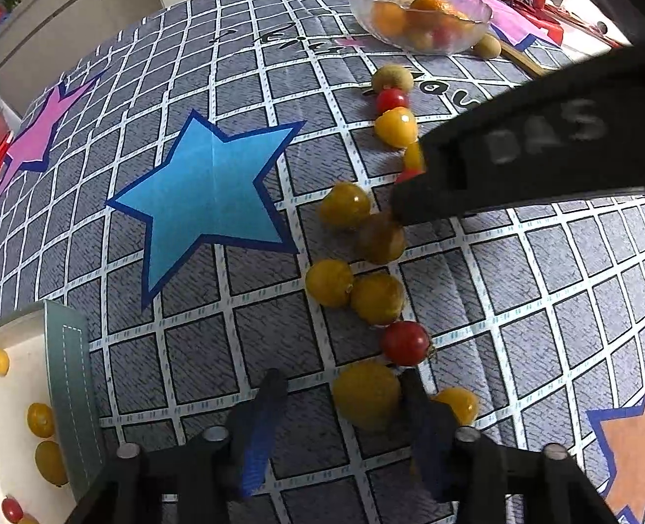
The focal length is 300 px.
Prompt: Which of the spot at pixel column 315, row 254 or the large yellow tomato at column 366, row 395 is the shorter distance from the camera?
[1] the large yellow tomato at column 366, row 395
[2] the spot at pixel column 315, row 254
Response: 1

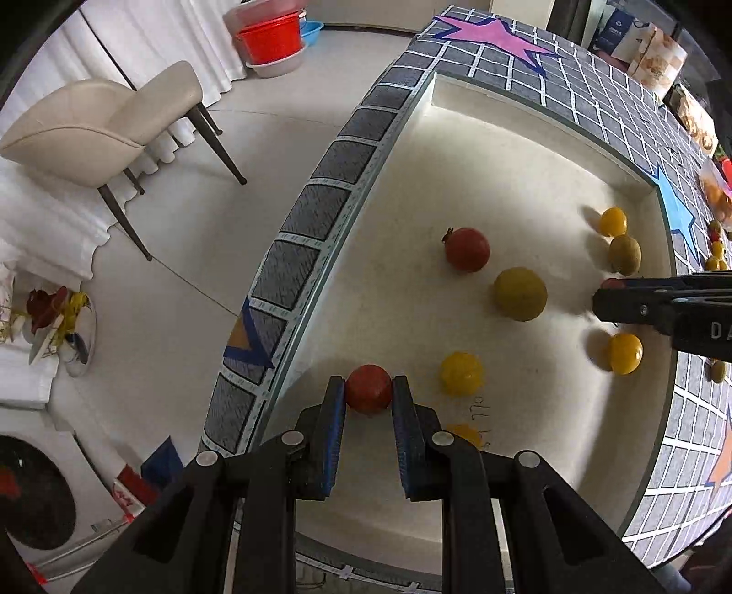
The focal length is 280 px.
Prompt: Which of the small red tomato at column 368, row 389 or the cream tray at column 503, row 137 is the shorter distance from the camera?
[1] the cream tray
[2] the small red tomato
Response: 2

